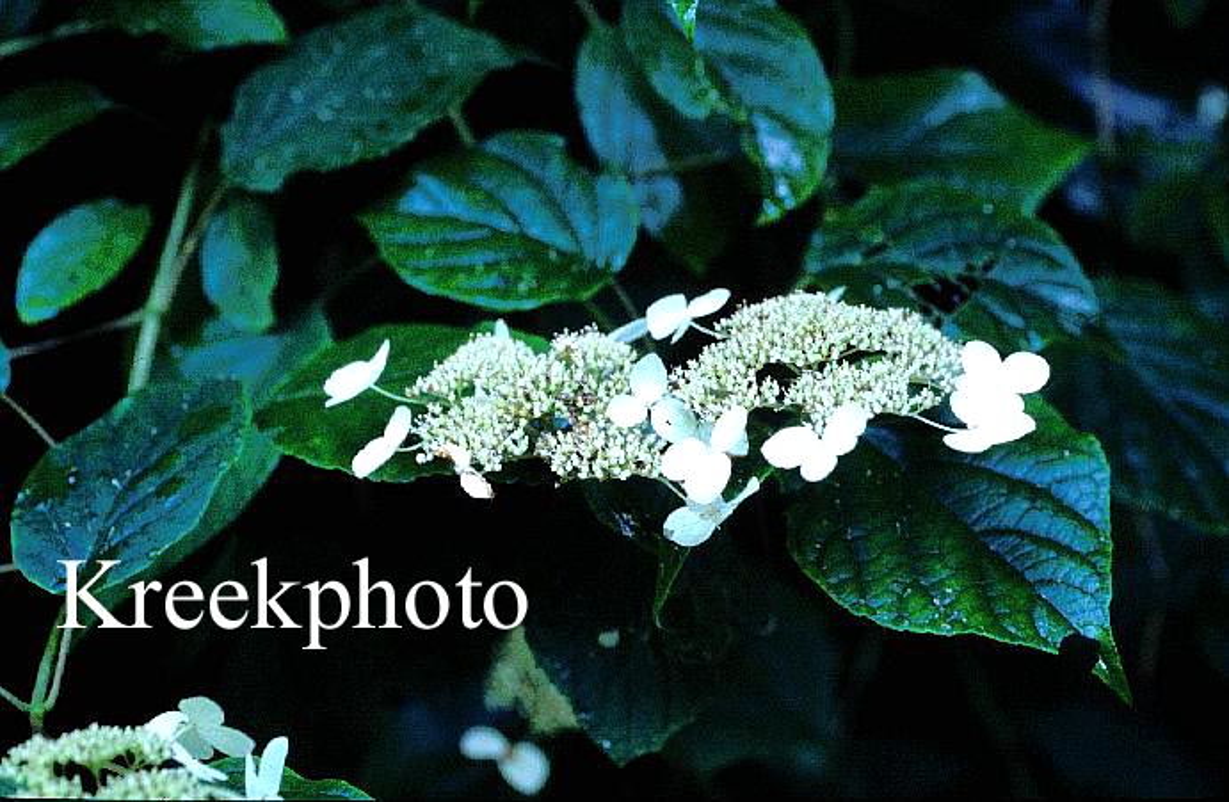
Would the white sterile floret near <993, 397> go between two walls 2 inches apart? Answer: yes
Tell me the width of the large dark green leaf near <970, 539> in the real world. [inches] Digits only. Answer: 3.1
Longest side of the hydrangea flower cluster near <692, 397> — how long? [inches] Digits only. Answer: 6.5
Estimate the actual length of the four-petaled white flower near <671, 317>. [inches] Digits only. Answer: 1.2
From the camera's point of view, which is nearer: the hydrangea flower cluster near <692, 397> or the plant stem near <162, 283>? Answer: hydrangea flower cluster
